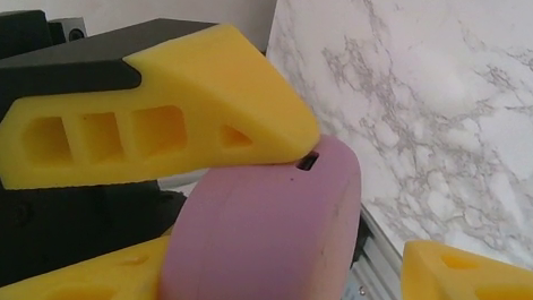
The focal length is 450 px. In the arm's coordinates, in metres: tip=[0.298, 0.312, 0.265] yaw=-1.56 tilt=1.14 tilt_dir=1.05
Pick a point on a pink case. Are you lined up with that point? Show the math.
Pink case: at (259, 265)
Going straight down, the gripper lands at: (332, 250)
Offset right in the picture: about 0.018 m, ignoring height (the point only appears left of the landing spot because of the viewpoint)
Offset up in the picture: about 0.007 m, ignoring height (the point only appears below the landing spot because of the viewpoint)
Picture right, in the arm's axes = (cos(yaw), sin(yaw)) = (cos(-1.56), sin(-1.56)) = (0.011, -1.000)
Picture up, in the arm's axes = (-sin(yaw), cos(yaw)) = (1.000, 0.011)
Move = offset right * picture right + offset up * picture up = 0.018 * (0.011, -1.000) + 0.007 * (1.000, 0.011) = (0.007, -0.018) m
Target = tip + move = (0.298, 0.312) + (0.007, -0.018) = (0.305, 0.294) m
Distance to move = sqrt(0.007^2 + (-0.018)^2) = 0.019 m
Lined up (within 0.02 m)? 0.019 < 0.02, so yes
